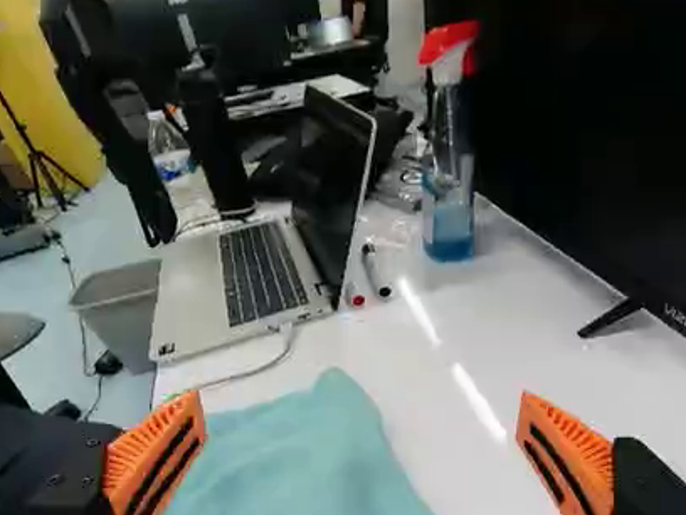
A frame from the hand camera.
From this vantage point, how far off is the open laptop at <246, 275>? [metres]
About 0.586 m
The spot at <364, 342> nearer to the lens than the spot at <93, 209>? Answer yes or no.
Yes
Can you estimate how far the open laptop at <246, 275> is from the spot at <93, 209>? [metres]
About 3.385 m
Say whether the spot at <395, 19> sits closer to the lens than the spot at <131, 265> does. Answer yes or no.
No
